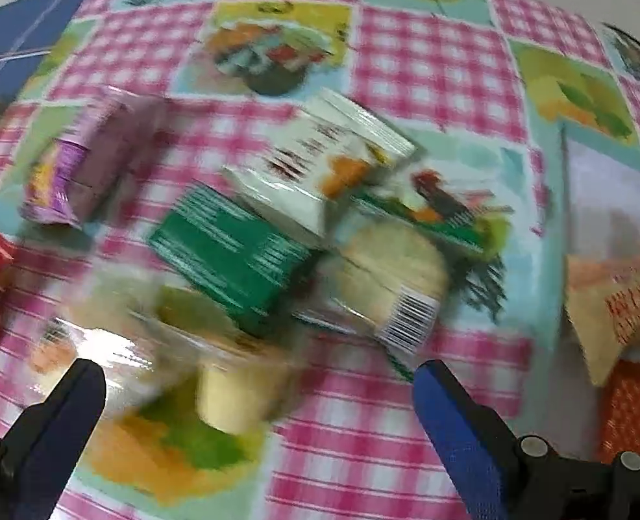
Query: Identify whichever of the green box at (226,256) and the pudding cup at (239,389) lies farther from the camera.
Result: green box
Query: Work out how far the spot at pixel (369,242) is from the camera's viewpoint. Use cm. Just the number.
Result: 18.2
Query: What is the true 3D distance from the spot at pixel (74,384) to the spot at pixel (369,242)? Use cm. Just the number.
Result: 13.5
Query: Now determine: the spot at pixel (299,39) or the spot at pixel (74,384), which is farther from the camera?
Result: spot at pixel (299,39)
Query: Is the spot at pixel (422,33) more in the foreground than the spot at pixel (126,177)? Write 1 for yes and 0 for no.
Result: 0
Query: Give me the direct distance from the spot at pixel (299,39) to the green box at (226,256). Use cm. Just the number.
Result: 18.7
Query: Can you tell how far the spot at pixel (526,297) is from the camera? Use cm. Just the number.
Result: 19.3
